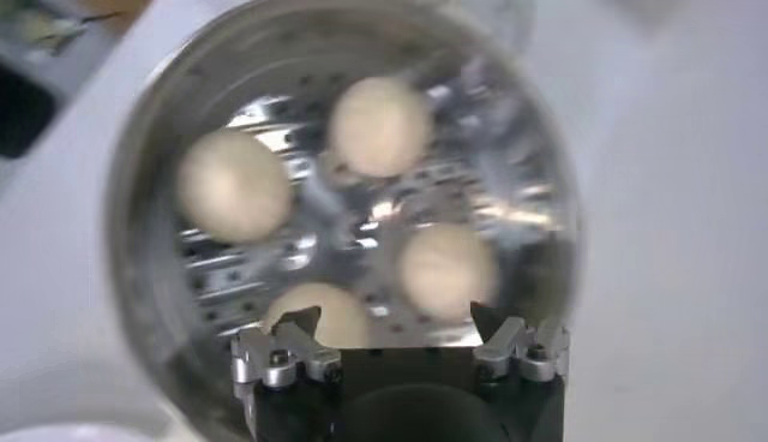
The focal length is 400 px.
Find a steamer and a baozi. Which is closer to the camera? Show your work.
Steamer: pixel (132, 180), depth: about 21.4 cm
Baozi: pixel (381, 125), depth: about 28.4 cm
Comparison: 21.4 < 28.4
Closer: steamer
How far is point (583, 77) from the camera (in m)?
0.503
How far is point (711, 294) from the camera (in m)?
0.400
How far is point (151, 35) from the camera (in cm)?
41.5
